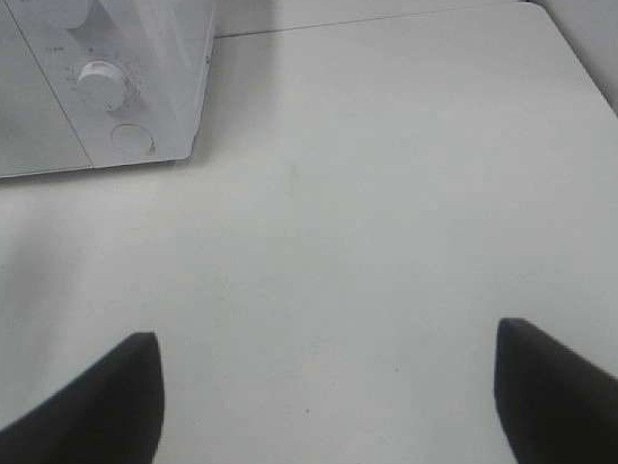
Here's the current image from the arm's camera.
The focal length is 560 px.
Operator: What distance separates the point at (330, 280) from the camera? Round it.
Robot: Roughly 0.45 metres
Operator: If I'm looking through this camera, how far away is the point at (214, 323)? Round it.
Robot: Roughly 0.43 metres
Operator: Distance of the point at (63, 61) relative to the point at (214, 323)? Round it.
Robot: Roughly 0.24 metres
